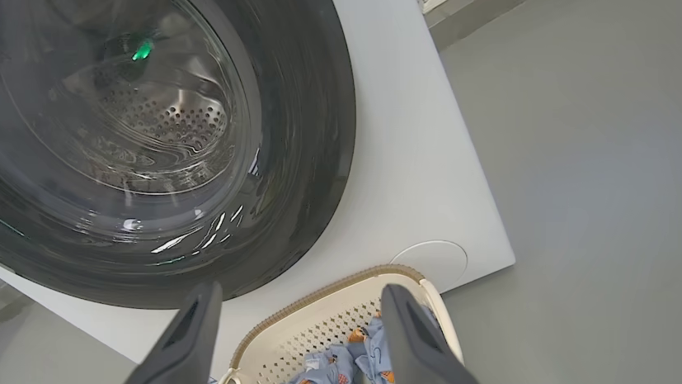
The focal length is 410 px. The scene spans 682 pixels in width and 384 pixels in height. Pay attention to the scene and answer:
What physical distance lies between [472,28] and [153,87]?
3.096 ft

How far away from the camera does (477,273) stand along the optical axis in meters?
0.564

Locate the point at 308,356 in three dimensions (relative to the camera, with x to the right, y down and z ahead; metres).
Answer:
(-0.044, 0.231, 0.562)

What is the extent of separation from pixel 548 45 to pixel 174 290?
88.4 centimetres

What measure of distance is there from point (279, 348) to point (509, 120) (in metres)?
0.589

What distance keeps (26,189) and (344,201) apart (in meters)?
0.357

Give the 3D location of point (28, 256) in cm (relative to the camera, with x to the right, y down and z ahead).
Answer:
(-36.1, 7.3, 42.8)

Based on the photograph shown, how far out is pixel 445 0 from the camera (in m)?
1.181

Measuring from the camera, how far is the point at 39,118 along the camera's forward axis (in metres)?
0.413

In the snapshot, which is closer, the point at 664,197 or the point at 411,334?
the point at 411,334

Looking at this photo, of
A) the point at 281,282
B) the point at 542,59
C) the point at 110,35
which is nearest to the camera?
the point at 110,35

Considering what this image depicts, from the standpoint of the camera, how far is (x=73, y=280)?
44.9cm

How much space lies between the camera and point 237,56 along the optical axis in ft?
1.203

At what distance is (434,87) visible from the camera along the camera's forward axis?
0.407 meters

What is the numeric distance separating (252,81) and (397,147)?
160 millimetres

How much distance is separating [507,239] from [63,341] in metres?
1.256

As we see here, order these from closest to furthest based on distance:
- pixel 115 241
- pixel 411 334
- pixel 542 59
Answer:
pixel 411 334 < pixel 115 241 < pixel 542 59

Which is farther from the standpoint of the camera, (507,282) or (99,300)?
(507,282)

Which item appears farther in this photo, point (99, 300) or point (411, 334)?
point (99, 300)

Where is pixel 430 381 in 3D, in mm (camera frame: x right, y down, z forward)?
(17, 36, 79)

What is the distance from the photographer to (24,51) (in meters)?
0.369

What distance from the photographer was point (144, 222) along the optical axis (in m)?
0.473

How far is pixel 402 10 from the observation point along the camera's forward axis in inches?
14.35
